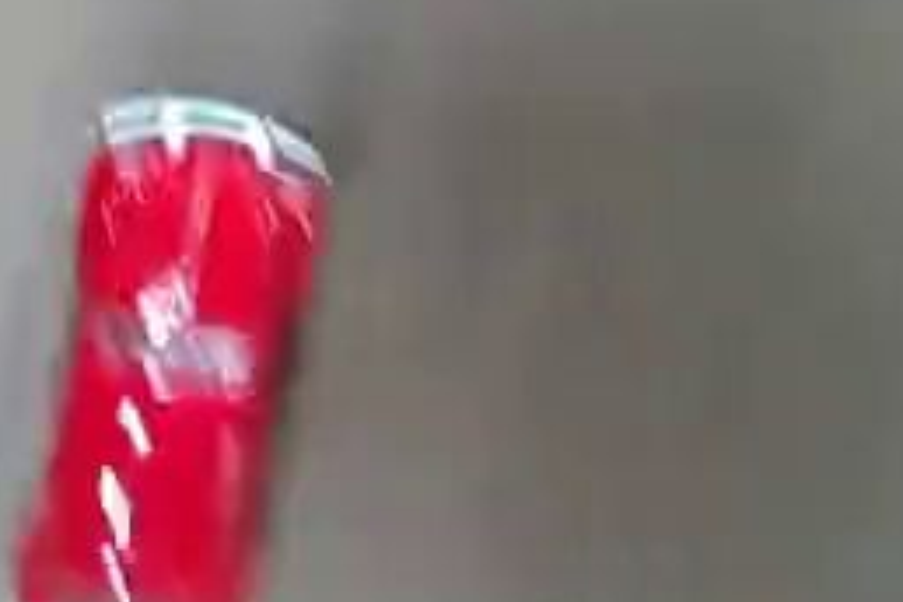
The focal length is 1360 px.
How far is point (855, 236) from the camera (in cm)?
26.0
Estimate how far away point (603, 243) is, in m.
0.26
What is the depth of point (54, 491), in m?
0.24
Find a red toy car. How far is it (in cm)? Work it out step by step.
Position in the image: (204, 194)
Opposite edges: (61, 393), (267, 434)
Apparent span = √((267 − 61)² + (434 − 393)²) = 210 px
Actual span ≈ 3.7 cm
Distance from the camera = focal length × actual span / apparent span = 1360 × 3.7 / 210 = 24.0 cm
